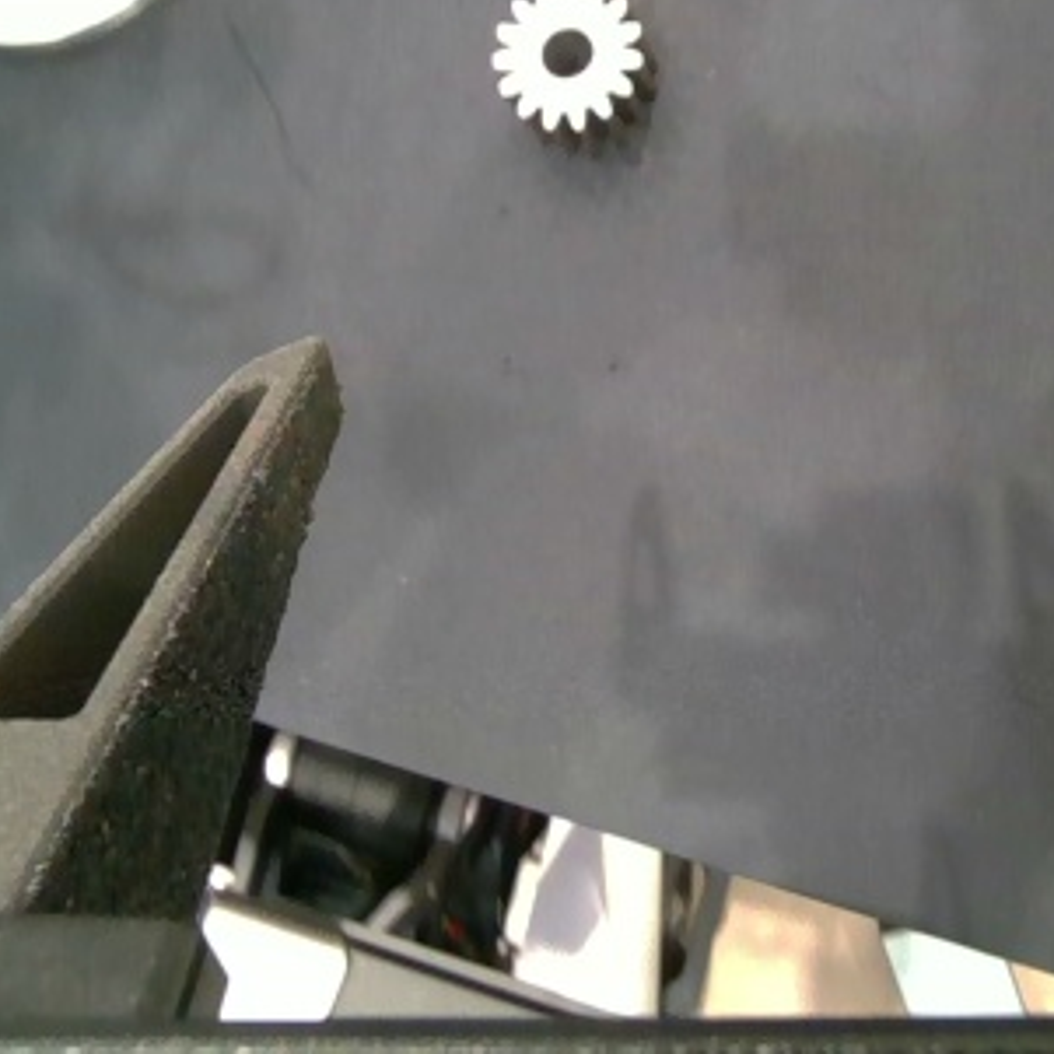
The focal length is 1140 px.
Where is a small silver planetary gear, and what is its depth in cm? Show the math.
Pixel: (572, 61)
Edge pixels: (495, 61), (653, 61)
Size in pixels = 653 - 495 = 158 px
True size: about 4.3 cm
Depth = focal length * true size / size in pixels = 1140 * 4.3 / 158 = 31.0 cm
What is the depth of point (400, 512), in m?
0.34
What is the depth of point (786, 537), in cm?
31.8
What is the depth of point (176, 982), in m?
0.06
